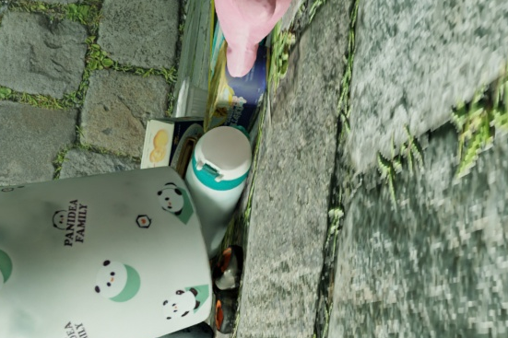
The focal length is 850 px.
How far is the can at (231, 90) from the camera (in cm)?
92.0
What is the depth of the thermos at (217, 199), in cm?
95.7
